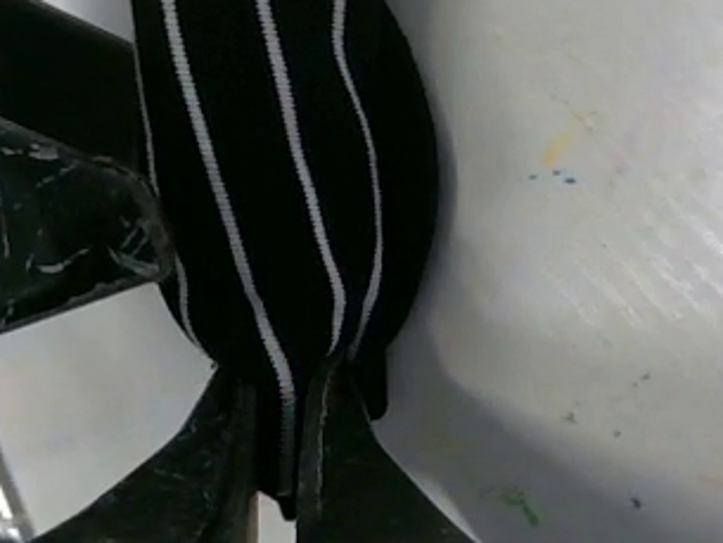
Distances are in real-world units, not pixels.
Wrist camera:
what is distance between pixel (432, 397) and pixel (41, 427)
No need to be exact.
19 cm.
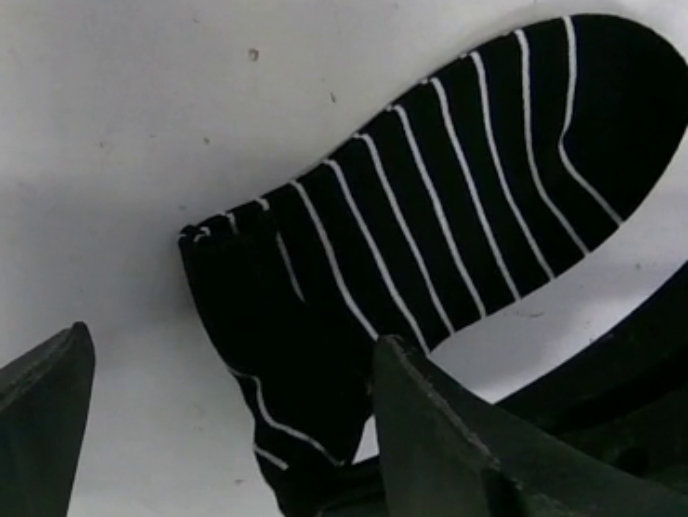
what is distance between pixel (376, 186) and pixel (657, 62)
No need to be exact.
10 cm.
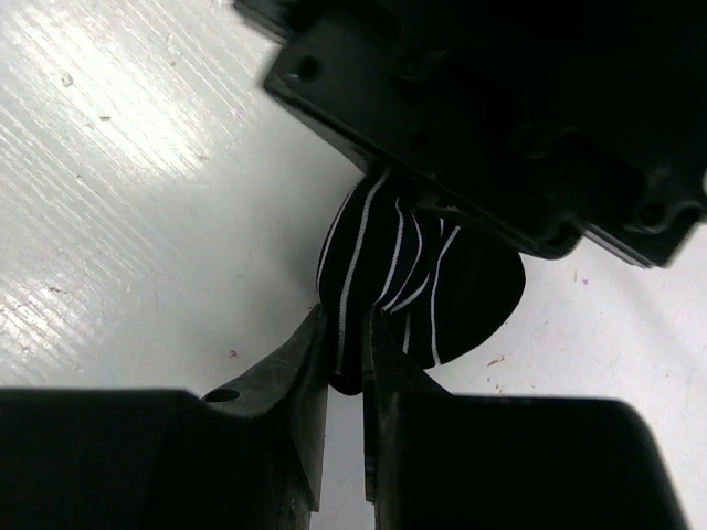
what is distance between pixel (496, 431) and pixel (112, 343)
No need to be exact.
13 cm.
